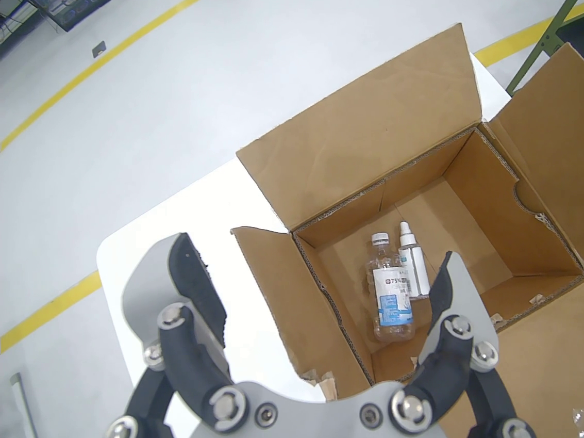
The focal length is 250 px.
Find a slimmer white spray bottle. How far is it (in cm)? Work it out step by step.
Location: (411, 253)
Endpoints: (403, 221), (422, 298)
Apparent span = sqrt((422 - 403)**2 + (298 - 221)**2) = 79 px
Physical span ~ 13.9 cm
Depth = focal length * physical span / apparent span = 250 * 13.9 / 79 = 44.0 cm
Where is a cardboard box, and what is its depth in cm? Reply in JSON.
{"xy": [539, 194], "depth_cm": 29.2}
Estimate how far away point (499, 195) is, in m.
0.355
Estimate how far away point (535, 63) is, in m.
1.121
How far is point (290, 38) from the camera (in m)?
1.349
